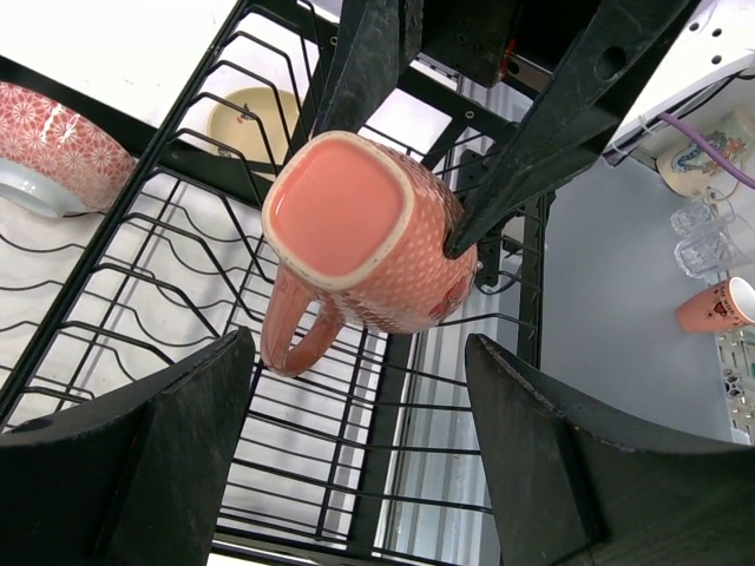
Q: Name the horizontal side of the small pink-patterned bowl at x=64, y=168, as seen in the picture, where the gripper is.
a. right
b. left
A: a. right
Q: Measured against the rack at x=137, y=283, does the mug at x=358, y=218 sit left or right in the frame?
a. right
b. left
A: a. right
Q: Would the fingertips overshoot the mug at x=358, y=218 if the gripper advanced 7 cm?
a. Yes
b. No
A: a. Yes
Q: The rack at x=137, y=283 stays put while the mug at x=358, y=218 is moved to it. Is that move closer to the camera or farther from the camera?
a. farther
b. closer
A: a. farther
